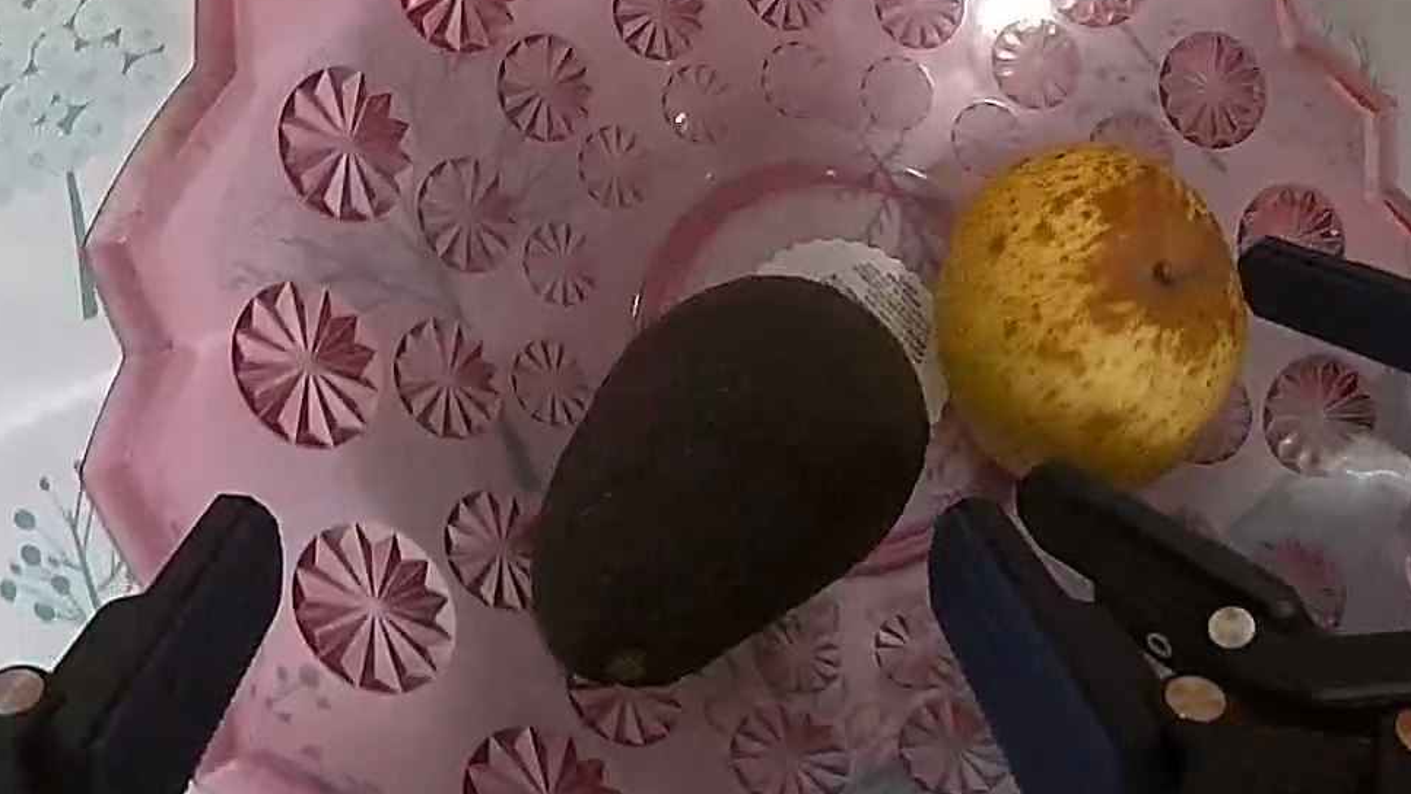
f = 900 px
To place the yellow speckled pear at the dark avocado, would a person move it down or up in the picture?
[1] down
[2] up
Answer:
1
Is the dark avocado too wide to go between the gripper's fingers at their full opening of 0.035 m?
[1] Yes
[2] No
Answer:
1
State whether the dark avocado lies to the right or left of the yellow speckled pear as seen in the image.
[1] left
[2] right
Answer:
1
